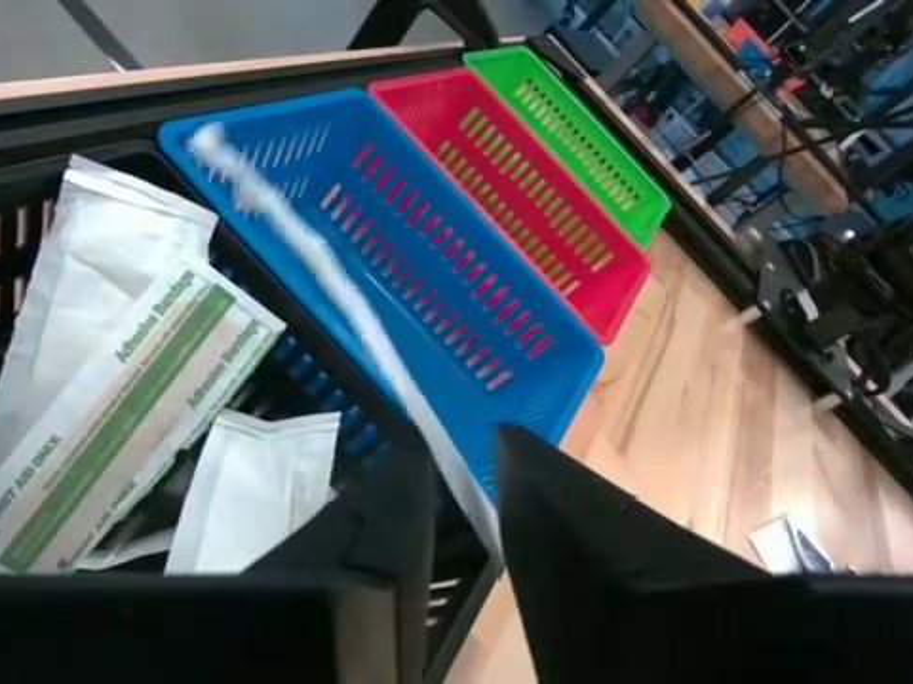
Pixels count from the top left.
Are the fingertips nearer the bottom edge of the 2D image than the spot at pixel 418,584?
no
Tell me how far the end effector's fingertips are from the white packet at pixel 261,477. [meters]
about 0.057 meters
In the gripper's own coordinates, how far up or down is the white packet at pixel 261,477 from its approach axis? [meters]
down by 0.022 meters
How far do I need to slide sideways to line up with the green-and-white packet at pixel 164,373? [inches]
left by 2.8 inches
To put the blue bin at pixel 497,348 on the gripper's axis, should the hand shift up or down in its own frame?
down
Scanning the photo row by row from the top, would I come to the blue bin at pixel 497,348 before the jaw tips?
yes
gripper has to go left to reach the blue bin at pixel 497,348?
no
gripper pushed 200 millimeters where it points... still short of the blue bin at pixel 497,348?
no
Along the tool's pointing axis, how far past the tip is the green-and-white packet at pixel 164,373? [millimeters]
about 45 millimeters
